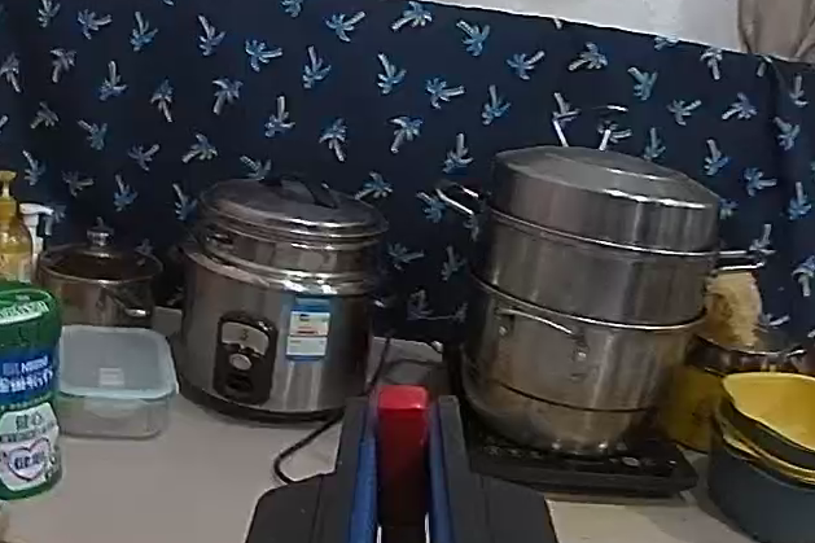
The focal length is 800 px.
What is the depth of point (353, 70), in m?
1.124
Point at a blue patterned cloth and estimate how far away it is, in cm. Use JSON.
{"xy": [122, 96], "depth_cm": 113.3}
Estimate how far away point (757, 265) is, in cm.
112.4
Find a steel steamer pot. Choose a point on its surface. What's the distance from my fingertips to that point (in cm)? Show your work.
Where the fingertips would meet: at (399, 417), depth ≈ 13.1 cm
Steel steamer pot: at (596, 261), depth ≈ 80.7 cm
Forward = object depth − fingertip depth = 80.7 − 13.1 = 67.6 cm
Right of the fingertips ≈ 20.2 cm
Down from the fingertips ≈ 1.8 cm
Straight-line distance = √(forward² + right² + down²) = √(67.6² + 20.2² + 1.8²) = 70.6 cm
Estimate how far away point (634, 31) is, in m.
1.133
